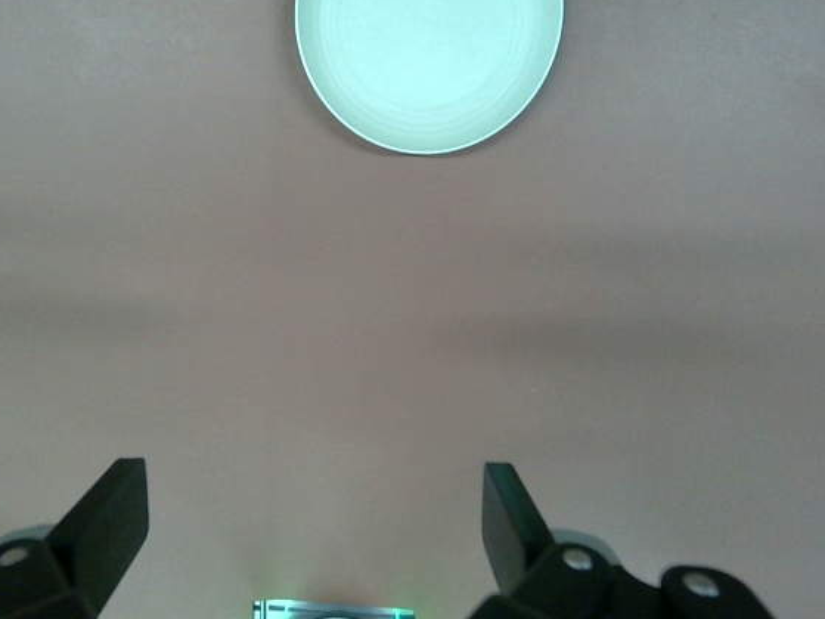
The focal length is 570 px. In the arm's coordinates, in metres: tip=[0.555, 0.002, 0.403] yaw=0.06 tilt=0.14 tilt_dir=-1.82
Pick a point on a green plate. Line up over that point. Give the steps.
Green plate: at (428, 25)
Where the gripper would land: (359, 227)
Offset right in the image ~ 0.062 m
Offset up in the image ~ 0.180 m
Image right, in the arm's axes = (cos(yaw), sin(yaw)) = (cos(0.06), sin(0.06)) = (0.998, 0.060)
Image up, in the arm's axes = (-sin(yaw), cos(yaw)) = (-0.060, 0.998)
Move = offset right * image right + offset up * image up = 0.062 * (0.998, 0.060) + 0.180 * (-0.060, 0.998) = (0.051, 0.183) m
Target = tip + move = (0.555, 0.002) + (0.051, 0.183) = (0.606, 0.185) m
Length of the move = sqrt(0.051**2 + 0.183**2) = 0.190 m
Already lined up (within 0.02 m)? 0.190 >= 0.02, so no
